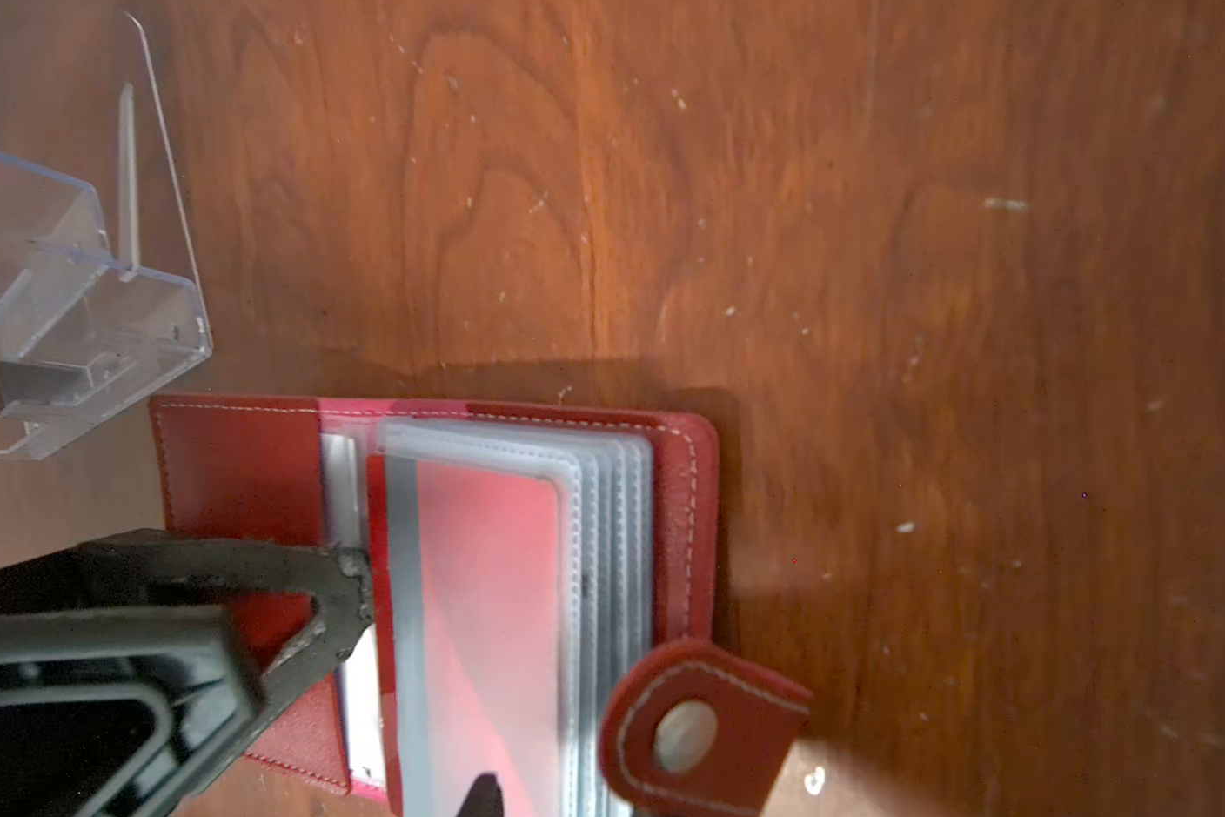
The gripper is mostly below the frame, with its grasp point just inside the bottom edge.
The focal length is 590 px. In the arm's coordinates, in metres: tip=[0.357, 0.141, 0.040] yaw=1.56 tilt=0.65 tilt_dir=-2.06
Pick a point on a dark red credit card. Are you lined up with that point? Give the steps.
Dark red credit card: pixel (490, 613)
Where the gripper would land if lowered straight down: (590, 772)
Error right in the picture ≈ -0.022 m
Error up in the picture ≈ 0.022 m
Picture right, in the arm's axes = (cos(yaw), sin(yaw)) = (cos(1.56), sin(1.56)) = (0.011, 1.000)
Picture up, in the arm's axes = (-sin(yaw), cos(yaw)) = (-1.000, 0.011)
Move = error right × picture right + error up × picture up = -0.022 × (0.011, 1.000) + 0.022 × (-1.000, 0.011) = (-0.022, -0.022) m
Goal = tip + move = (0.357, 0.141) + (-0.022, -0.022) = (0.335, 0.119) m
Length of the move = √((-0.022)² + (-0.022)²) = 0.031 m
Lined up (within 0.02 m)? 0.031 ≥ 0.02, so no
